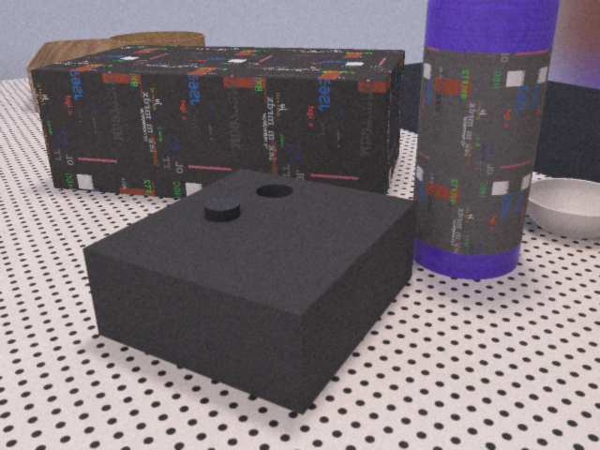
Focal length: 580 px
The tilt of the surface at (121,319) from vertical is 0 degrees.
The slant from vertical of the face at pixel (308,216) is 90 degrees.
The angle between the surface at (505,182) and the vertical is 0 degrees.
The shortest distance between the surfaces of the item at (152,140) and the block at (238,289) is 50 millimetres.
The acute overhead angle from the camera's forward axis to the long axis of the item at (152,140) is 75 degrees.
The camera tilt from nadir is 66 degrees.
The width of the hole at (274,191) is 21 millimetres.
